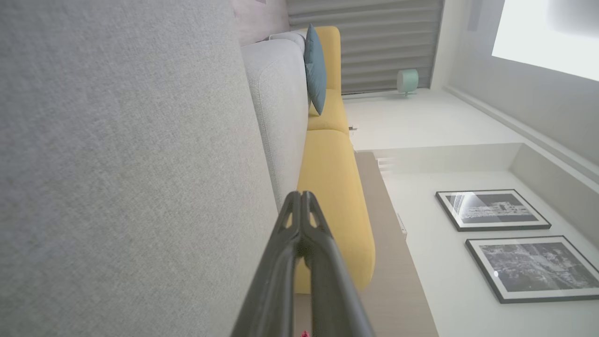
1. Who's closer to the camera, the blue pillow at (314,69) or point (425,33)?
the blue pillow at (314,69)
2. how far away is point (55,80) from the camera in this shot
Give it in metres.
0.108 m
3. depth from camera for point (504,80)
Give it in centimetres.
236.8 cm
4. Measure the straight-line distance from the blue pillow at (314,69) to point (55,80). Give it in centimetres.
165.4 cm
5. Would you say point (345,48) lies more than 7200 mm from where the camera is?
no
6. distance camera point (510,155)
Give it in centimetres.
198.0 cm
